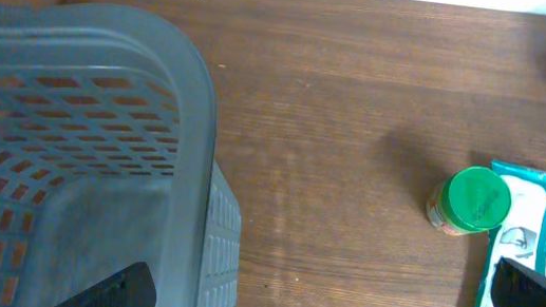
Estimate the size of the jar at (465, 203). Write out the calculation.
Actual size: about 9.4 cm
Edge pixels: (429, 217), (508, 187)
Size in the image = sqrt((508 - 429)^2 + (217 - 187)^2) = 85 px
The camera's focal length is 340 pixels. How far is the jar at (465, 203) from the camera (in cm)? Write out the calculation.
Distance from the camera = focal length * actual size / size in the image = 340 * 9.4 / 85 = 37.6 cm
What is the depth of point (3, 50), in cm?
19.4
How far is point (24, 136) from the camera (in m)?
0.30
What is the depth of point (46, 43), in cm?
18.9
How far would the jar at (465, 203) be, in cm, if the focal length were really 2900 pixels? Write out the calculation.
Distance from the camera = focal length * actual size / size in the image = 2900 * 9.4 / 85 = 320.7 cm
